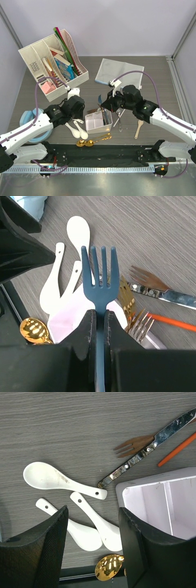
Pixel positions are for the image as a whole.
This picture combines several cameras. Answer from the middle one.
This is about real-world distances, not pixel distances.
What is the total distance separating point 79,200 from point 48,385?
437mm

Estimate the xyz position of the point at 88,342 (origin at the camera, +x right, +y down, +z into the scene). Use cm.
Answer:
(-0.4, 2.1, 9.1)

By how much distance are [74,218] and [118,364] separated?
379 millimetres

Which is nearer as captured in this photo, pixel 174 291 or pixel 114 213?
pixel 174 291

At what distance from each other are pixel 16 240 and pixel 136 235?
0.23m

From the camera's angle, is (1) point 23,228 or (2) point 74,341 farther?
(1) point 23,228

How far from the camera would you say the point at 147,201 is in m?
0.37

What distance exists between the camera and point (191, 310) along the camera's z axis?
0.991 feet

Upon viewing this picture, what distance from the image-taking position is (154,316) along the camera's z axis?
1.037 feet

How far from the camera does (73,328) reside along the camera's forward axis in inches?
12.84

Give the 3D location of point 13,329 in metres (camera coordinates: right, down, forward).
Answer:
(-0.162, 0.068, 0.411)

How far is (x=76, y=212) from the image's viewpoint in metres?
0.42

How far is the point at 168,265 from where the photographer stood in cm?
32.8

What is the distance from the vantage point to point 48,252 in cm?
22.9

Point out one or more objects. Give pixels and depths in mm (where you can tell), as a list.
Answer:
- box (65, 317): 316 mm
- fork (97, 277)

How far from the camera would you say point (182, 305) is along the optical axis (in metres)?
0.30

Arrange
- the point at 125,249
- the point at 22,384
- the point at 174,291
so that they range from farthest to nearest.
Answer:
the point at 125,249
the point at 174,291
the point at 22,384

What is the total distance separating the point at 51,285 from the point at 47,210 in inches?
6.84
